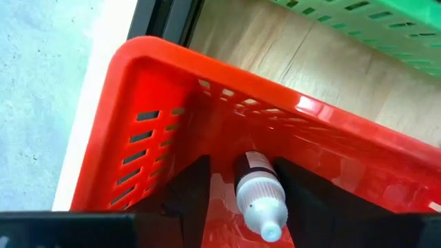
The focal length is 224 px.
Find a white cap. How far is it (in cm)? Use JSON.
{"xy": [260, 196], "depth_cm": 7.2}
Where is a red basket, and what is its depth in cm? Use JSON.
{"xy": [166, 76], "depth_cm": 6.6}
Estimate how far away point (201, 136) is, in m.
0.11
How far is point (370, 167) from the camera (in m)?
0.11
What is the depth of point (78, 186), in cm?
5.6
